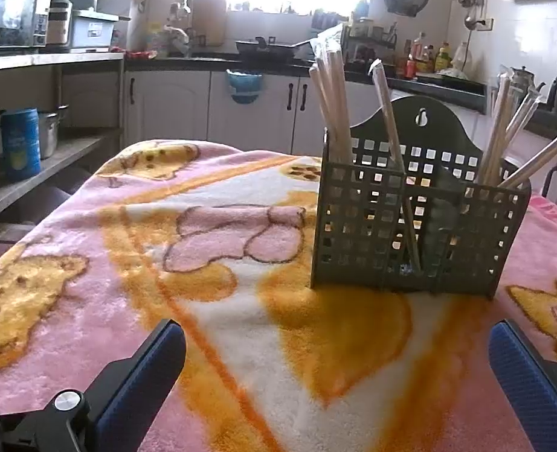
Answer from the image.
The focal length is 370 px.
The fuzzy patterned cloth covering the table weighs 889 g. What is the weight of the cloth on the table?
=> 889 g
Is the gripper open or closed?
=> The gripper is open.
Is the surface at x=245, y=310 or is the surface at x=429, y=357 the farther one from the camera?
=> The surface at x=245, y=310.
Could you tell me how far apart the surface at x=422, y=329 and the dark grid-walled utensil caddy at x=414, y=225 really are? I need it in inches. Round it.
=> 3 in.
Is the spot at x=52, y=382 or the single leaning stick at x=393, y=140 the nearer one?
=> The spot at x=52, y=382.
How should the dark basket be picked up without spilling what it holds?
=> Keep it upright and lift gently.
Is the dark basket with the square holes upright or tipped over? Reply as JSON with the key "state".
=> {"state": "upright"}
